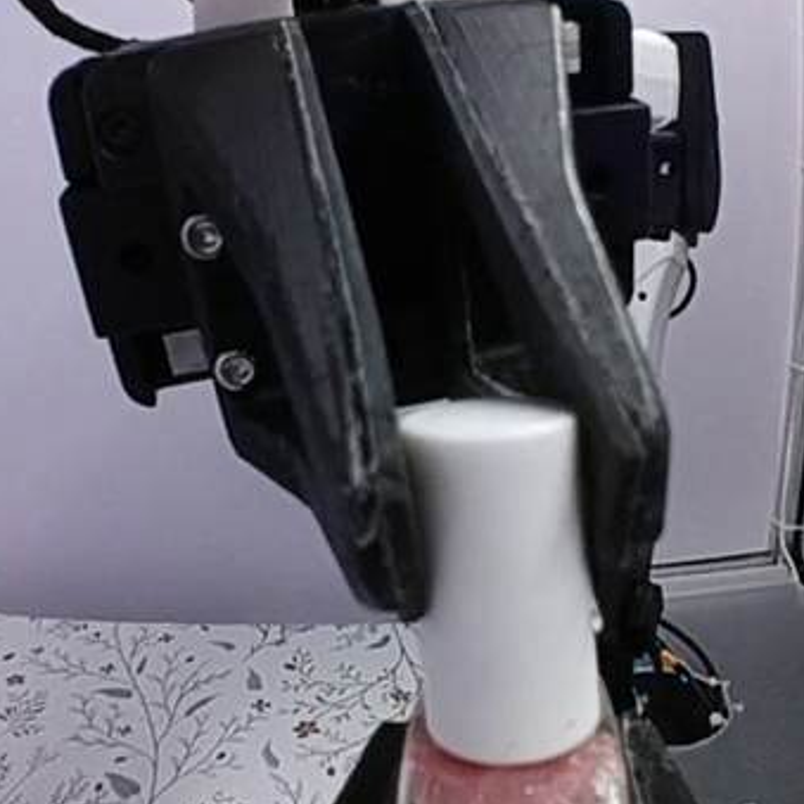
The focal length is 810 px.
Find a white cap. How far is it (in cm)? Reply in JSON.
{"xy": [506, 632], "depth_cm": 6.3}
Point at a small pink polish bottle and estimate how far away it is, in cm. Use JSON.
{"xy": [511, 786], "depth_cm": 6.2}
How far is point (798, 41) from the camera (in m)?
0.658
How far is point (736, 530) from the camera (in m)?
0.749
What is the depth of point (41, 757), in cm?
44.0
